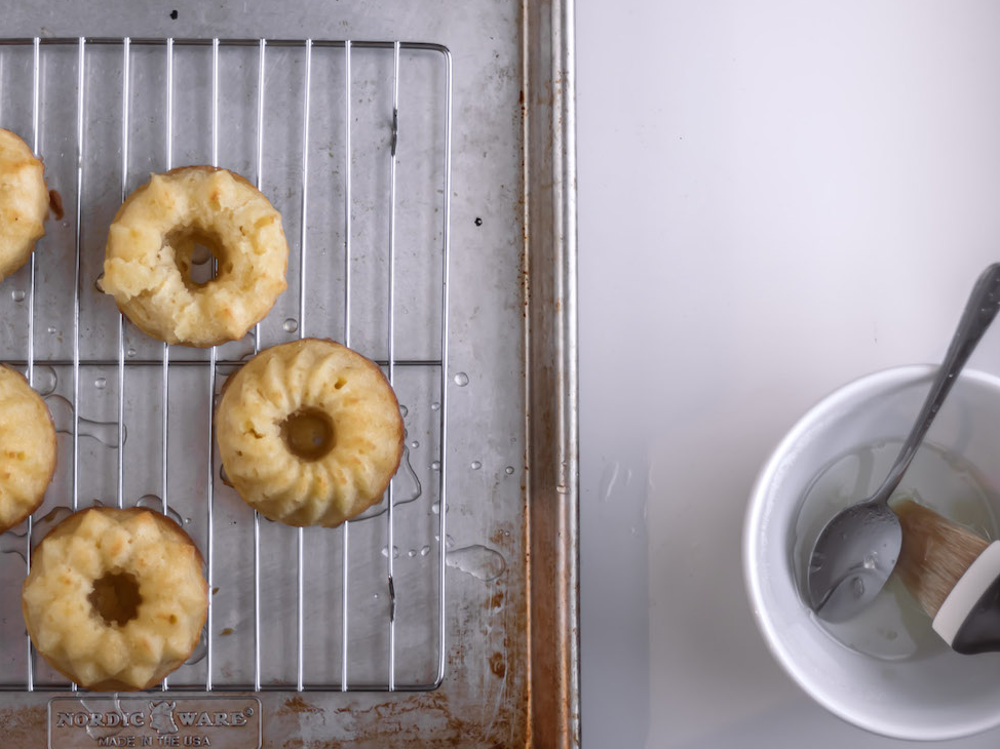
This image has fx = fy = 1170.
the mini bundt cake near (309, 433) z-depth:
49.7 centimetres
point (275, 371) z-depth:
46.9 centimetres
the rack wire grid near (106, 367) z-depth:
49.6 centimetres
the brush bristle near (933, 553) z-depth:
45.7 centimetres
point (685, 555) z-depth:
50.2 centimetres
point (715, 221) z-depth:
50.7 centimetres
